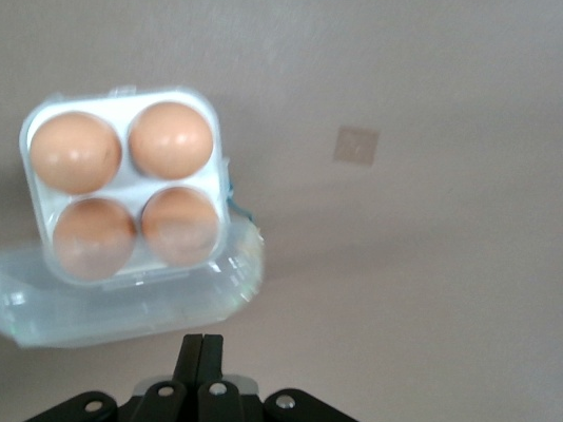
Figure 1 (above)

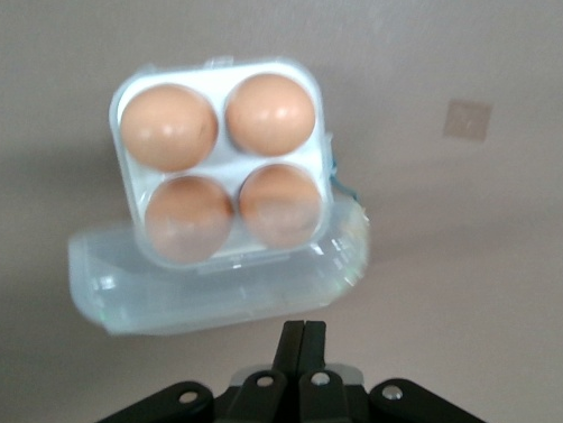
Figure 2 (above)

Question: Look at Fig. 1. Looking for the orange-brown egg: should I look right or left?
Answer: Left

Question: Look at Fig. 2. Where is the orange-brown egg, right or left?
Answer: Left

